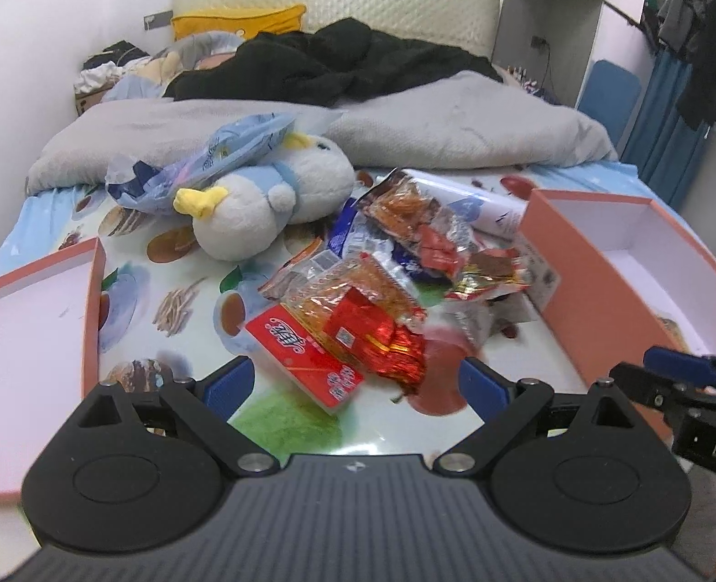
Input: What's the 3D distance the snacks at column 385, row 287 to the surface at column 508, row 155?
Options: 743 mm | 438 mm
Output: 438 mm
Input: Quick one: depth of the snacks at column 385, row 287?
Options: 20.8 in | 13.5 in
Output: 13.5 in
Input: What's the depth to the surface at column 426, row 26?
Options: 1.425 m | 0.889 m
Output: 1.425 m
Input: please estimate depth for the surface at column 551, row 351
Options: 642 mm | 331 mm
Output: 331 mm
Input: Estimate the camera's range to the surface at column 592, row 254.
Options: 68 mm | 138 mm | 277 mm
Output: 277 mm
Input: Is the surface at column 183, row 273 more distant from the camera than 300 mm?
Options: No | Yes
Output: Yes
